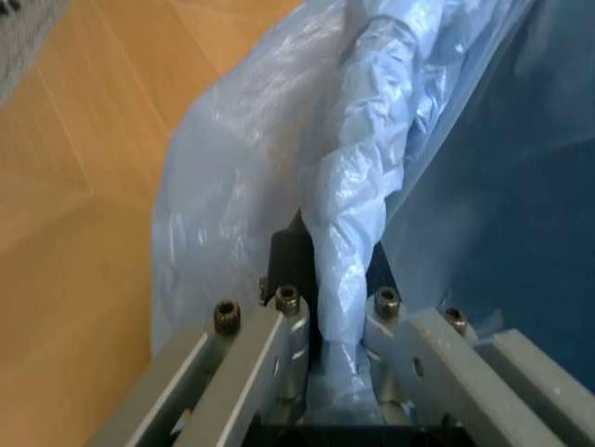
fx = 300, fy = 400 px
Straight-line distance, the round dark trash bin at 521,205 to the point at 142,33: 0.711 m.
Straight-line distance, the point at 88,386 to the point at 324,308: 0.390 m.
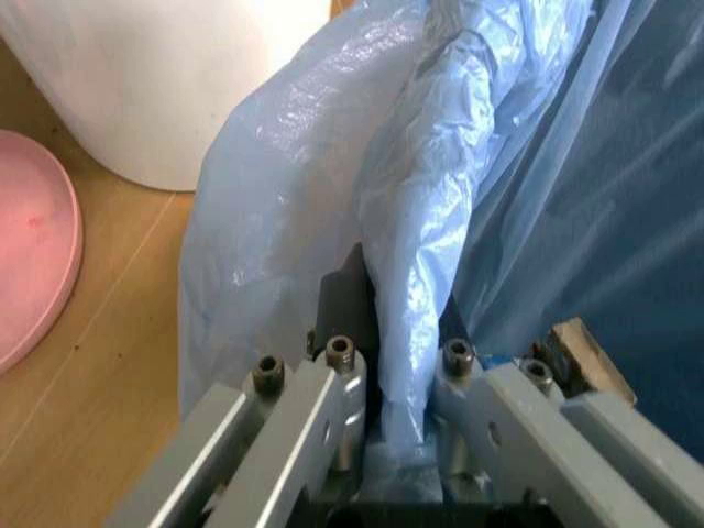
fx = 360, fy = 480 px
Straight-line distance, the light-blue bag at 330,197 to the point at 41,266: 0.363 m.
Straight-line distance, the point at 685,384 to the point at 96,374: 0.466 m.
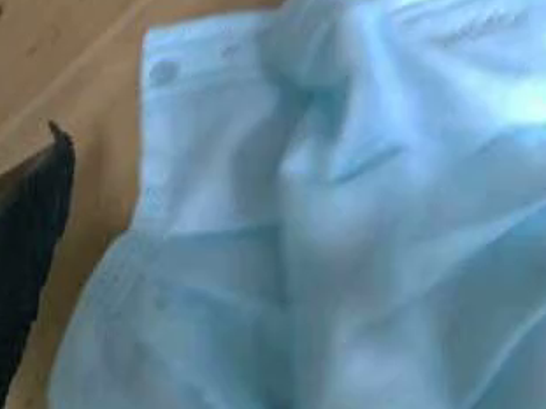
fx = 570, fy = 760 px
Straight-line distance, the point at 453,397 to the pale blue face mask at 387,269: 0.024 m.
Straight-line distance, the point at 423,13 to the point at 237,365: 0.078 m.
